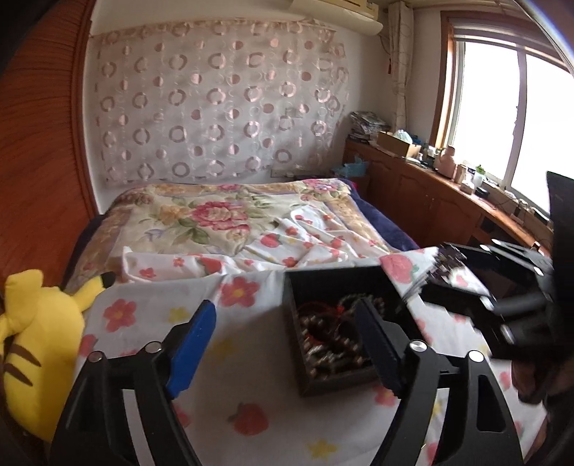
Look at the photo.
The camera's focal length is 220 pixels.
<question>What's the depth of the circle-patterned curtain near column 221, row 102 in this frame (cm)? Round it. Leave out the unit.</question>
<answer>155</answer>
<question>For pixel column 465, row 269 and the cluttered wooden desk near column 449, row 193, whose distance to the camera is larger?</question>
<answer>cluttered wooden desk near column 449, row 193</answer>
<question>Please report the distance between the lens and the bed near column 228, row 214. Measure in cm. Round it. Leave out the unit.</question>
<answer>99</answer>
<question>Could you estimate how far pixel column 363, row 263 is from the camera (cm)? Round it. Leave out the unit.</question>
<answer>35</answer>
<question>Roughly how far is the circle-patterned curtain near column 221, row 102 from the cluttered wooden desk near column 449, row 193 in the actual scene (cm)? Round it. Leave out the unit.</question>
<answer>182</answer>
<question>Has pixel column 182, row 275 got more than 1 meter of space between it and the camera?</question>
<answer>No</answer>
